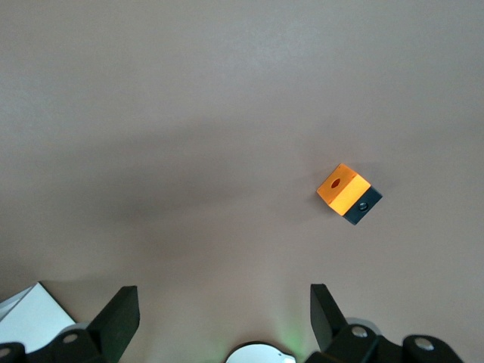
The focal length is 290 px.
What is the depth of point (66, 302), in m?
0.61
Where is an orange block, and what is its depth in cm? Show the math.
Pixel: (345, 185)
Opposite edges: (328, 205), (357, 173)
Span in pixels = √((357 − 328)² + (205 − 173)²) = 43 px
True span ≈ 7.2 cm
Depth = focal length × true span ÷ span in pixels = 290 × 7.2 ÷ 43 = 48.6 cm
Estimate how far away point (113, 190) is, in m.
0.54
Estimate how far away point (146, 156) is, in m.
0.53
